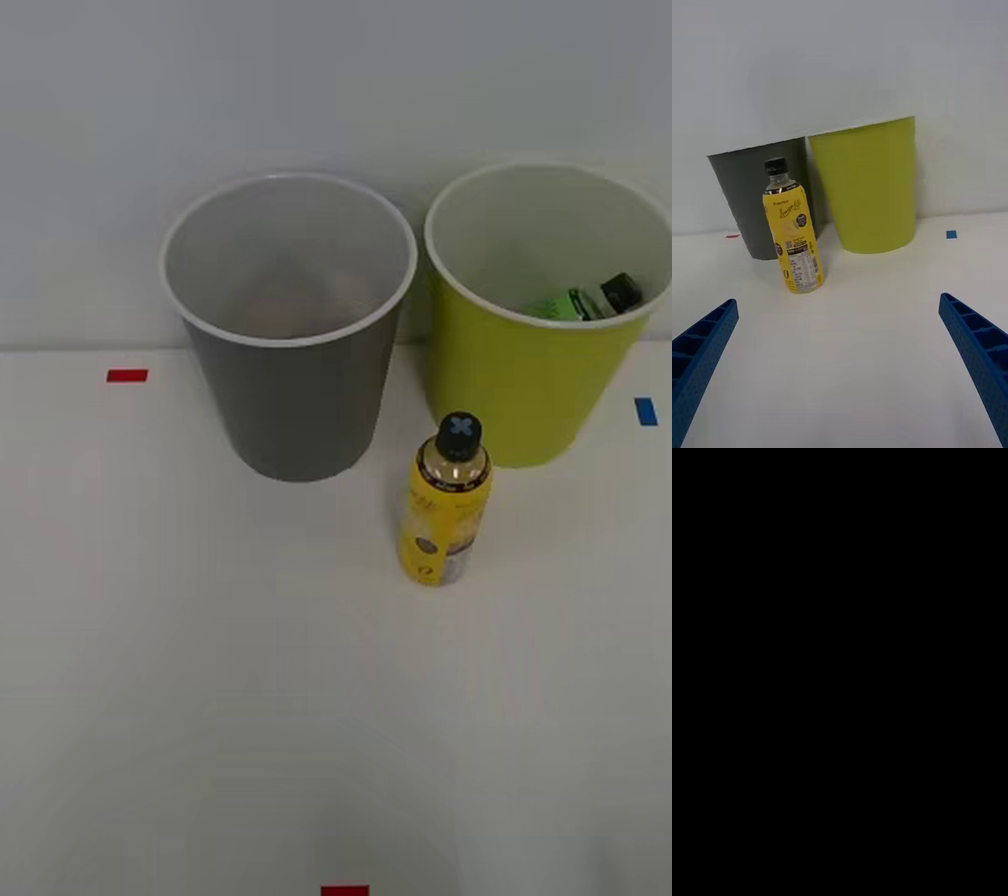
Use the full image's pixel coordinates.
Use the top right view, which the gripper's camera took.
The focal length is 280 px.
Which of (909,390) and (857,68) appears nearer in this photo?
(909,390)

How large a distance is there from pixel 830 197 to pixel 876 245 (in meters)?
0.125

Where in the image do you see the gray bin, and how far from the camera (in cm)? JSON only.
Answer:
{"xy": [757, 198], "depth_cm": 51.1}

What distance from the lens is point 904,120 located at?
1.418 ft

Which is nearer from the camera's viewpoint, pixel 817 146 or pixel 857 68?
pixel 817 146

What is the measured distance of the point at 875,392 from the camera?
10.01 inches

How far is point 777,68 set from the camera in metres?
0.599

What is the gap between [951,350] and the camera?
0.928 ft

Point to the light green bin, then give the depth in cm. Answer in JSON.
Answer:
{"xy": [870, 183], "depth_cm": 46.0}

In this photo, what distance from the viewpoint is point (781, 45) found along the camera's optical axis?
22.69 inches

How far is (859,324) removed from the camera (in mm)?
345

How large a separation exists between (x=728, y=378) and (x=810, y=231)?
0.697 ft

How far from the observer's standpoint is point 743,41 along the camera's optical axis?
0.592 metres

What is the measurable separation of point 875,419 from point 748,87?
2.205ft

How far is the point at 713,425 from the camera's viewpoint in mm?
253

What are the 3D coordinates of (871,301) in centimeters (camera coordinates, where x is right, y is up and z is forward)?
(4.6, -10.8, 38.3)

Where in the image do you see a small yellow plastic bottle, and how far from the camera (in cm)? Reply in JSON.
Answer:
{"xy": [793, 234], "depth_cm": 39.6}

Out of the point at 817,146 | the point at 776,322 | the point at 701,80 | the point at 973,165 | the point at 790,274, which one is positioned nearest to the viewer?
the point at 776,322

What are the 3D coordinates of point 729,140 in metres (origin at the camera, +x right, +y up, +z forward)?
(-0.280, 0.216, 0.701)

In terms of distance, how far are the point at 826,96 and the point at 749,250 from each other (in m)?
0.377
